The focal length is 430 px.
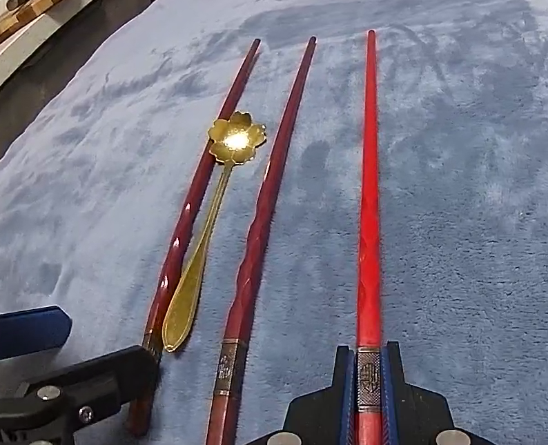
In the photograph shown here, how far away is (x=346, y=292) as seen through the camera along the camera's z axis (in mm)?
143

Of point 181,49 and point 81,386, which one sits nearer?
point 81,386

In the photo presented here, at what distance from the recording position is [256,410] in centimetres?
12.8

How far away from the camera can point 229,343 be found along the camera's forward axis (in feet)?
0.460

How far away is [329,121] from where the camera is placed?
20.3cm

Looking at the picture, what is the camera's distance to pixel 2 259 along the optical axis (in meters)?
0.236

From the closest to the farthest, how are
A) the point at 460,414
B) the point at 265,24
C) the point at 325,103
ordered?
the point at 460,414 → the point at 325,103 → the point at 265,24

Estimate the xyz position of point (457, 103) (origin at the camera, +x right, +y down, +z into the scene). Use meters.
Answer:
(0.083, -0.058, 0.182)

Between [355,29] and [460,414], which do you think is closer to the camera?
[460,414]

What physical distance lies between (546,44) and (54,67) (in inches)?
26.72

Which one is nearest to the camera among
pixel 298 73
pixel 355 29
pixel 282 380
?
pixel 282 380

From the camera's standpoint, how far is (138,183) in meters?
0.226

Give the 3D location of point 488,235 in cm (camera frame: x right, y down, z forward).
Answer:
(7.4, 0.4, 13.6)

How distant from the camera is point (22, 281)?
215mm

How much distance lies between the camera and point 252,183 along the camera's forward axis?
0.193 m

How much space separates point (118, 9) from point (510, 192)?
2.540ft

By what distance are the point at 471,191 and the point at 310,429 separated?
112 millimetres

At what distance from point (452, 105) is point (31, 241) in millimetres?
246

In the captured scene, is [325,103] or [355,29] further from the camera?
[355,29]

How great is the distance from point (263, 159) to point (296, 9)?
0.582 feet

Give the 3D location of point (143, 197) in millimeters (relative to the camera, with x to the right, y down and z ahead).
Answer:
(-68, -13, 216)

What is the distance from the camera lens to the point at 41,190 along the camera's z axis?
0.863ft
